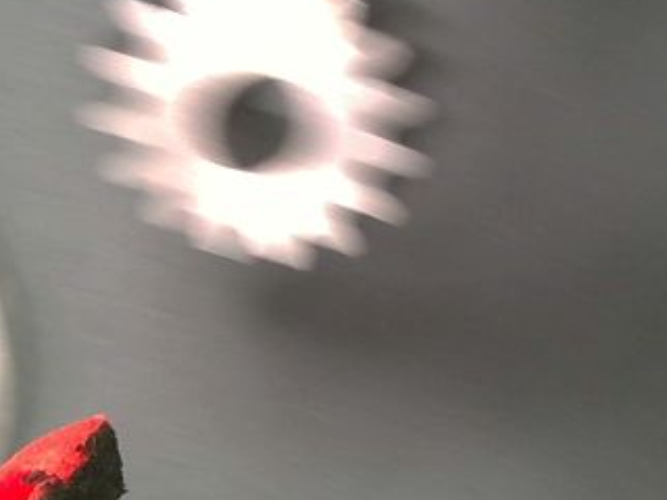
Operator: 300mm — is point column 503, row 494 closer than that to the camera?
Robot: yes
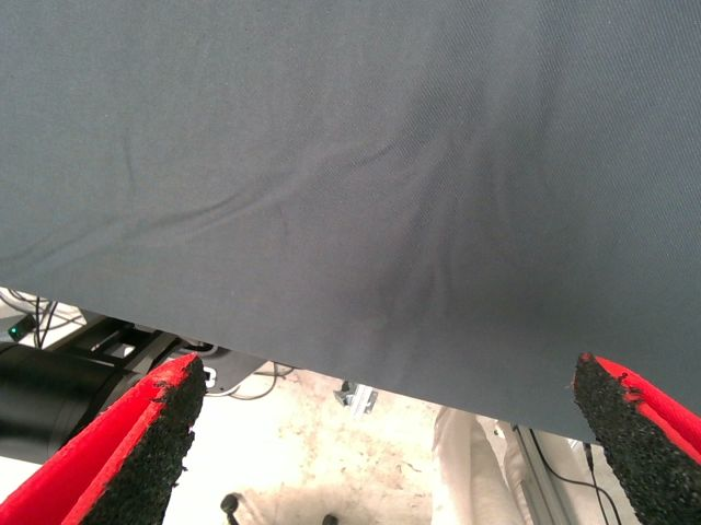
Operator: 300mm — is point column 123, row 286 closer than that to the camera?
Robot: yes
